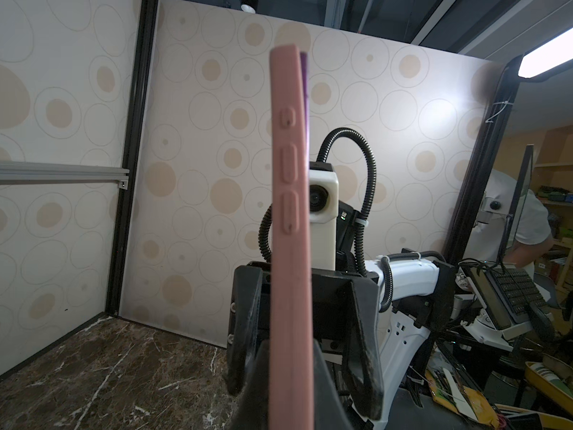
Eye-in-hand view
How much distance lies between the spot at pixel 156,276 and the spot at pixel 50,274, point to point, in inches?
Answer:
around 10.5 inches
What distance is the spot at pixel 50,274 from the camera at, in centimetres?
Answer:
around 61.3 centimetres
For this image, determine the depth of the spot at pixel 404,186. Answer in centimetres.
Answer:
around 71.1 centimetres
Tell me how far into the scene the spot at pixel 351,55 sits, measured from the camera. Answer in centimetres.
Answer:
around 68.2 centimetres
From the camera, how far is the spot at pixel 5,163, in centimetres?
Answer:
around 45.6 centimetres
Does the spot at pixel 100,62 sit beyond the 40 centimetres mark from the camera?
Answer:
yes
